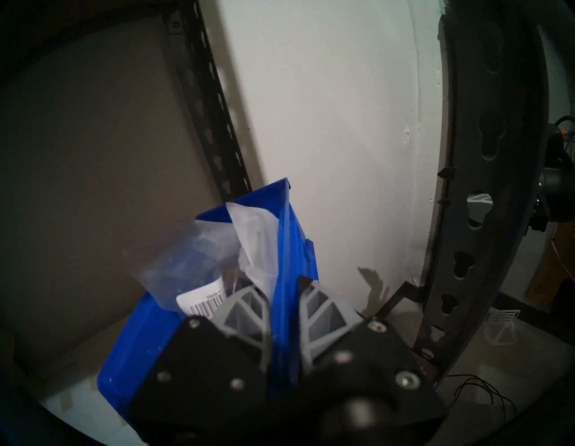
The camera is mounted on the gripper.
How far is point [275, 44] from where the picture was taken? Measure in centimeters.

31.5 cm

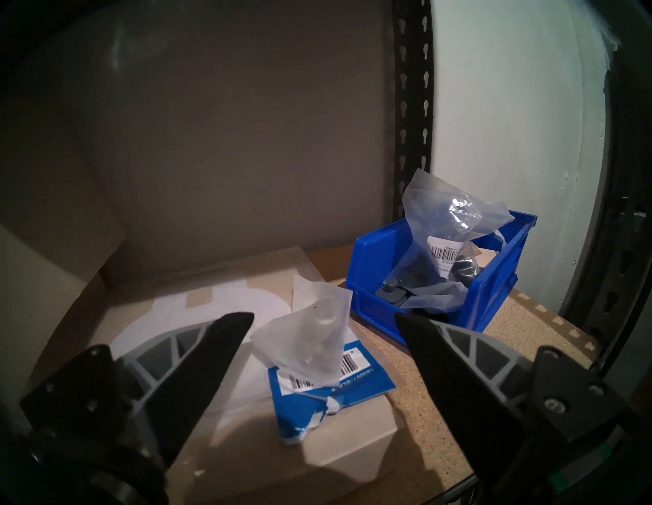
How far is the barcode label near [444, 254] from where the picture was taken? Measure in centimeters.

18.9 cm

